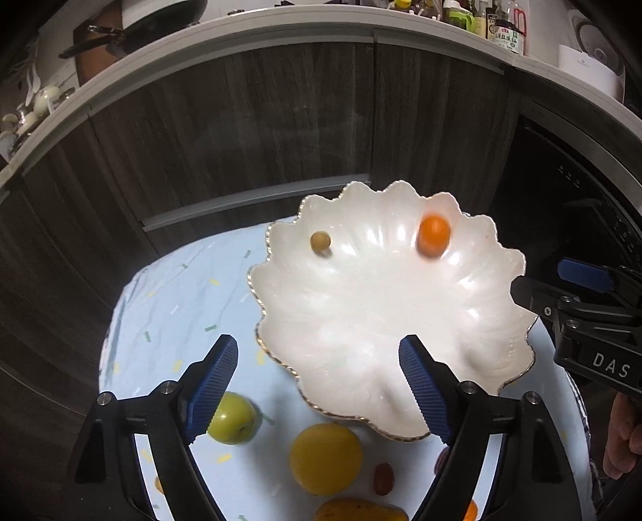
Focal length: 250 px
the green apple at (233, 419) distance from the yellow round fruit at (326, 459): 78mm
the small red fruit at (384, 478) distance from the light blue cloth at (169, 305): 305mm
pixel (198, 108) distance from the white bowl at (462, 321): 539mm
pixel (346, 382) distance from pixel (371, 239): 179mm
